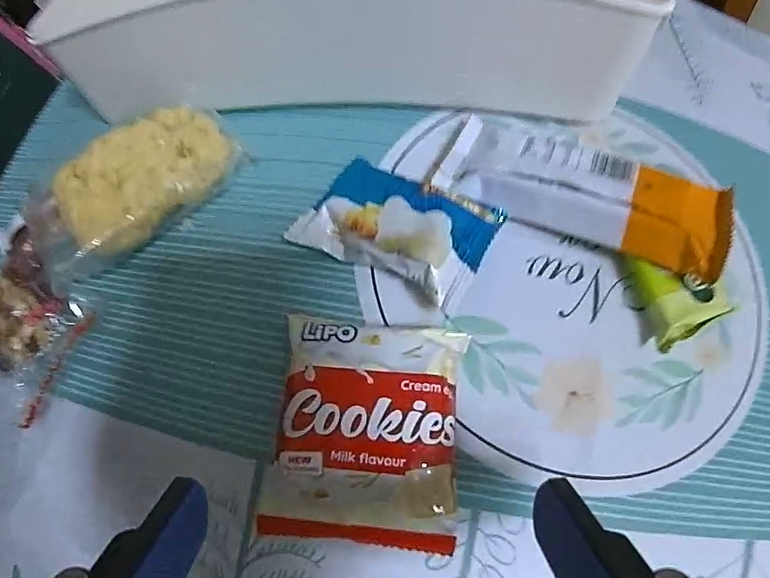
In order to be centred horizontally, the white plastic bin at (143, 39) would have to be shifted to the right.
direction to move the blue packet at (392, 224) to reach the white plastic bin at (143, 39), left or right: left
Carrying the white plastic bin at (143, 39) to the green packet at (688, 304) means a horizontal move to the right in the frame.
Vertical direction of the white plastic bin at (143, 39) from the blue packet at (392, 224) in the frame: up
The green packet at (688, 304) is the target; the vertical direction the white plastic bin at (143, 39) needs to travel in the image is down.
